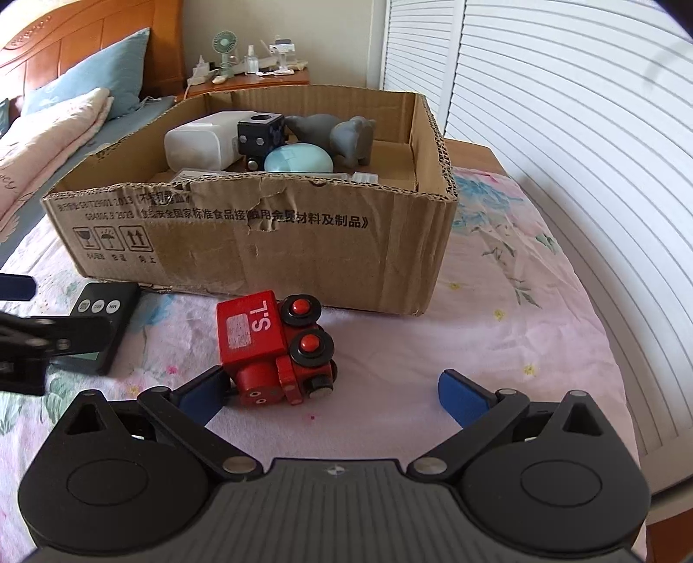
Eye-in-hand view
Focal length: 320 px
[request] Teleop here, how wide is the red toy so I can set the jaws (cm)?
[reply] 4.8
[request] Taking depth into account, what's the distance between the cardboard box at pixel x=367, y=247 and the nightstand at pixel x=237, y=82 (cm)?
[reply] 110.7
[request] What distance separates the nightstand from the camera (cm)?
[reply] 90.2
